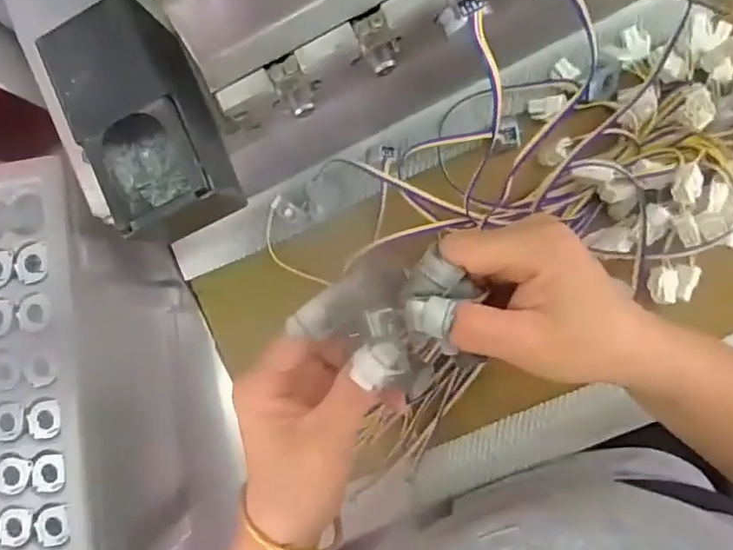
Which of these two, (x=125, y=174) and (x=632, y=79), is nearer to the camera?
(x=125, y=174)

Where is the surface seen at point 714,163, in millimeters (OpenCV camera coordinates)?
(214, -70, 384)

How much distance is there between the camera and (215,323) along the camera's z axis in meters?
0.434

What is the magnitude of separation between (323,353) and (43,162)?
23.9 centimetres

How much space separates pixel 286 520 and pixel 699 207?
12.27 inches

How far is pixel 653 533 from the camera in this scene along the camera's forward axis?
0.252m

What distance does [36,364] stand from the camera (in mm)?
374

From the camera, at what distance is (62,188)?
363mm

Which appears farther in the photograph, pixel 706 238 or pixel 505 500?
pixel 706 238

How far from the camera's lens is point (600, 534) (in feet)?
0.842

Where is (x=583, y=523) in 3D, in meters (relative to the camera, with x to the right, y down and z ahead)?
(0.092, 0.107, 0.264)

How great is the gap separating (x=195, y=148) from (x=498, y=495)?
22.6 cm

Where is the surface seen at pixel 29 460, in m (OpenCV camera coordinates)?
(-0.234, 0.128, 0.373)

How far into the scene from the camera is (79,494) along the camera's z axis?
360mm

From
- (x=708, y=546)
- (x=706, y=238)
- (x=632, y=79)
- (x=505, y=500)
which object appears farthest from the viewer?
(x=632, y=79)

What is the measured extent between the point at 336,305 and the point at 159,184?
0.464ft

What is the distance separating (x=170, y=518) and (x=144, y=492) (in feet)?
0.112

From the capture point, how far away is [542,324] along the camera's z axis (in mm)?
239

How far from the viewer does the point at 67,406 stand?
1.198 feet

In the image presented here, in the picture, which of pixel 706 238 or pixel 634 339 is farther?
pixel 706 238

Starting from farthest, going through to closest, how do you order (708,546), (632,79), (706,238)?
(632,79), (706,238), (708,546)

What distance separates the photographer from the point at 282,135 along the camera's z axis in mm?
406

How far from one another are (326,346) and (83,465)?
20.3cm
